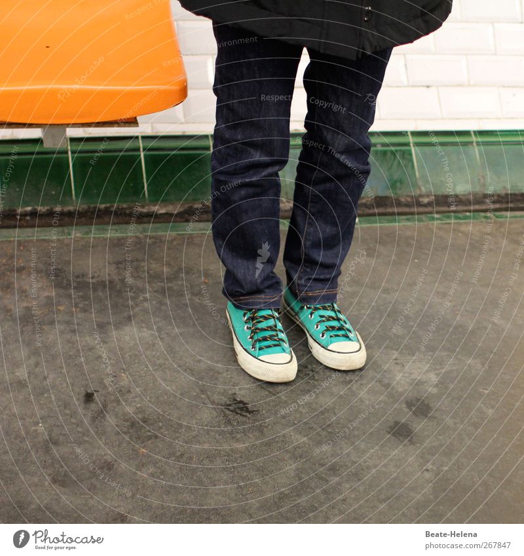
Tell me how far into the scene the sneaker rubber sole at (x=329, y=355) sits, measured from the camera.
Close to 2.37 metres.
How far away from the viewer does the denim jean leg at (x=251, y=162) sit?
I'd say 2.24 metres.
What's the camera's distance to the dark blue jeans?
I'd say 2.25 metres.
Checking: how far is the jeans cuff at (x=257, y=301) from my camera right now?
Roughly 2.41 metres.
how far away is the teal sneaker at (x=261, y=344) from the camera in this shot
That's 2.35 metres.
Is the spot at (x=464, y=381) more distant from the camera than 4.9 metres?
No.
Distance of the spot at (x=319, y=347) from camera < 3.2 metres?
Yes.
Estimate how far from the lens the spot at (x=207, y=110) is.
Somewhere near 3.07 metres.
